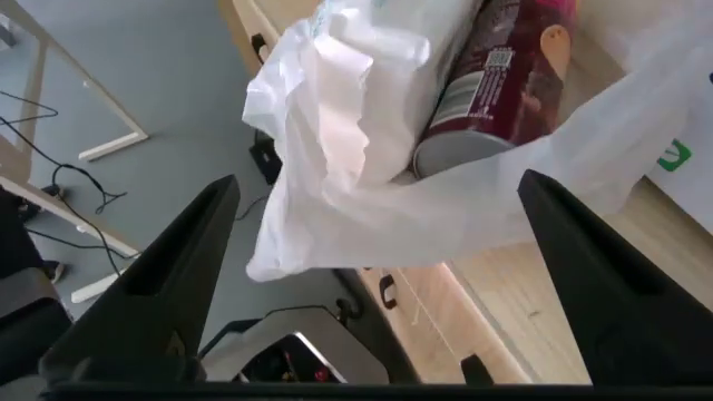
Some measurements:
Prompt: Check whether the distance from the camera to the spot at pixel x=633, y=49 exceeds 11 centimeters. Return a boolean.
Response: true

Prompt: Check whether the distance from the camera to the spot at pixel x=675, y=359 exceeds 2.6 centimeters. Return a boolean.
Response: true

Prompt: Check whether the distance from the camera to the spot at pixel x=564, y=195 exceeds 5.4 centimeters. Return a boolean.
Response: true

Prompt: Check whether the distance from the camera to the spot at pixel x=630, y=292 exceeds 4.2 centimeters. Return a boolean.
Response: true

Prompt: Check whether the distance from the camera to the spot at pixel x=171, y=269 exceeds 12 centimeters. Return a boolean.
Response: false

Prompt: Check whether the distance from the camera to the spot at pixel x=576, y=372 exceeds 10 centimeters. Return a boolean.
Response: true

Prompt: The spot at pixel x=530, y=181 is less than 20 centimeters from camera, true? Return a boolean.
Response: true

Prompt: Roughly how far is the spot at pixel x=675, y=359 from the spot at pixel x=171, y=269 in the actual scene?
Response: 9.9 centimeters

